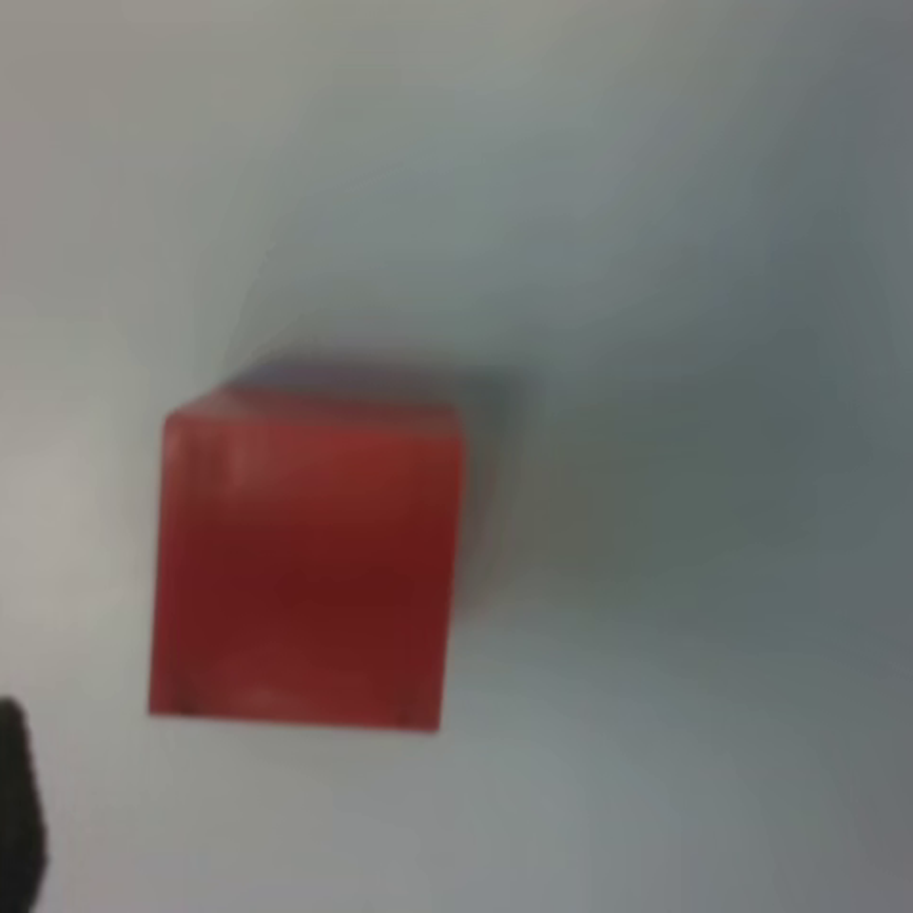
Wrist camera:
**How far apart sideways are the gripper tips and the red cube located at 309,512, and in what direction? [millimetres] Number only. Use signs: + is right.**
-21

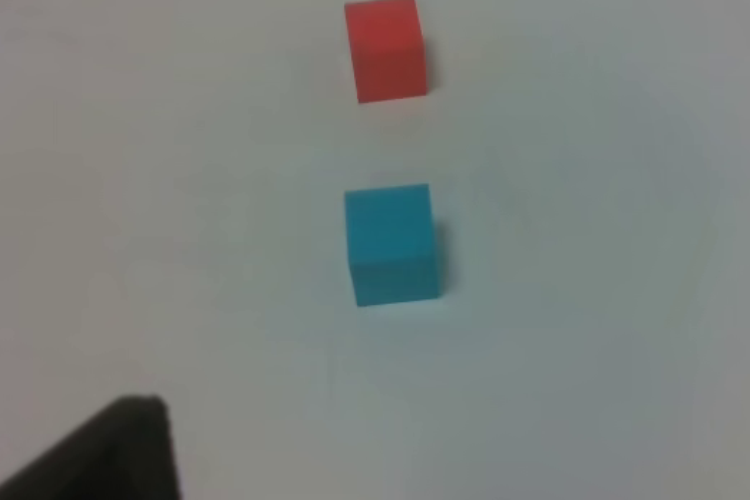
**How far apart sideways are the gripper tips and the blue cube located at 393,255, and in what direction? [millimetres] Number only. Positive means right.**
-21

